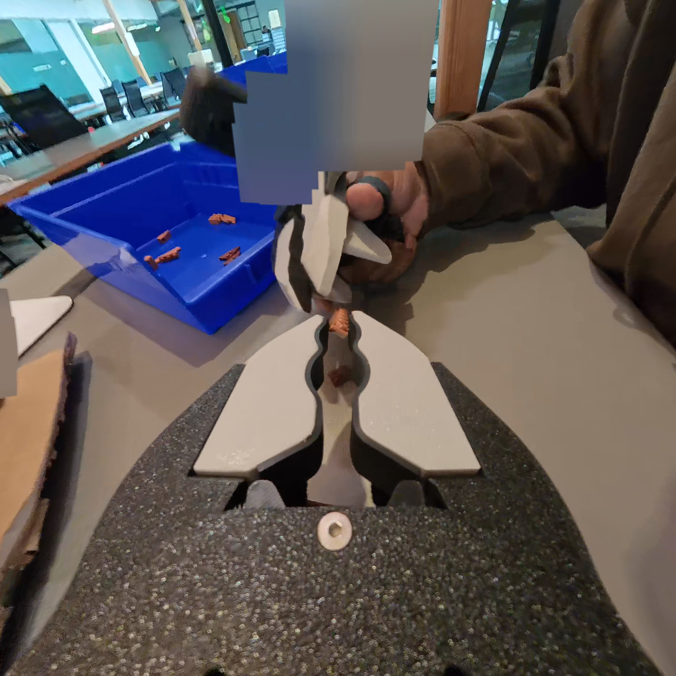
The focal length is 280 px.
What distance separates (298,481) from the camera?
0.074m

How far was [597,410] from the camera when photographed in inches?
6.61

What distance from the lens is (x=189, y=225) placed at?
1.493 ft

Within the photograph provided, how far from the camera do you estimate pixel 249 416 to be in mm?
76

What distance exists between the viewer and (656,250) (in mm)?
182

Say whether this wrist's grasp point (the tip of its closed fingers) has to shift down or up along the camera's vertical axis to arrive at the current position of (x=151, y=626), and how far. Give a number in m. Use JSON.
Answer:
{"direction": "down", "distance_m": 0.050}

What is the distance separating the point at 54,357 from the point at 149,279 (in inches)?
5.60

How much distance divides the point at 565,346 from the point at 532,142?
19.5 centimetres

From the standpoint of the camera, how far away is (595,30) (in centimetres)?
22.7

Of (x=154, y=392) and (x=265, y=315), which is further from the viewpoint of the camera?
(x=265, y=315)

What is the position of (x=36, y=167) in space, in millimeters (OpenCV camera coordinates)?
(-1675, -950, 1575)

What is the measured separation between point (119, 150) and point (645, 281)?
272.2 cm

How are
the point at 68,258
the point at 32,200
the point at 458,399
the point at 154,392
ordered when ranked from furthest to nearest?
the point at 68,258 → the point at 32,200 → the point at 154,392 → the point at 458,399

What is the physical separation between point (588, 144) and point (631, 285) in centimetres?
14.4

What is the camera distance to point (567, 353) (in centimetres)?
19.6

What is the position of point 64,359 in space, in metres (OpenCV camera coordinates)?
(-0.222, 0.018, 0.229)

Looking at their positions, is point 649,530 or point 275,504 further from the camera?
point 649,530

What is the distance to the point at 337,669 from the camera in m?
0.036

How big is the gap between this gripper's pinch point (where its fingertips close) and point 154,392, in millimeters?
182

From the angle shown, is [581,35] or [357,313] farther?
[581,35]

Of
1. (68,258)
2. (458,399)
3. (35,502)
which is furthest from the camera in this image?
(68,258)

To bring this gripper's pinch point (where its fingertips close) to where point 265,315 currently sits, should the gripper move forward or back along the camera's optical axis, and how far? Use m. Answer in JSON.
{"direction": "forward", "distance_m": 0.132}

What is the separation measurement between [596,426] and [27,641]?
0.311 m

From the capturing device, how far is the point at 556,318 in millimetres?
217

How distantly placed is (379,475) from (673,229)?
23.6cm

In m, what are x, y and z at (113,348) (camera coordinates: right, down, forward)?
(-0.220, 0.011, 0.278)

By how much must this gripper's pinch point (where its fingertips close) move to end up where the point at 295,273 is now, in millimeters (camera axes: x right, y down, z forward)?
(-25, -29, 26)
